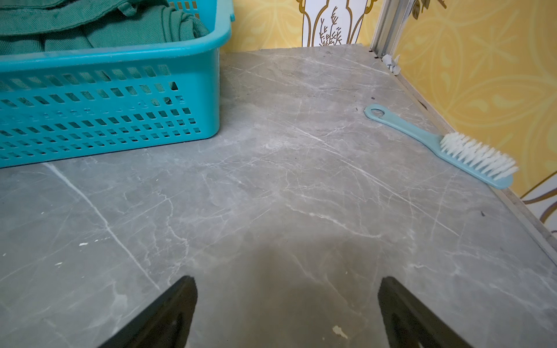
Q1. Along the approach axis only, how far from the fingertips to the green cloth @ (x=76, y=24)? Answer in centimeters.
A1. roughly 19.2 centimetres

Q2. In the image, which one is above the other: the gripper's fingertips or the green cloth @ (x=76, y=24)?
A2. the green cloth @ (x=76, y=24)

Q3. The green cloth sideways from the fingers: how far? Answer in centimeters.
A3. left by 22.4 centimetres

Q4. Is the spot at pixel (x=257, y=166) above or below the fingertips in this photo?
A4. above

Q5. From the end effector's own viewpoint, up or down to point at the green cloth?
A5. up

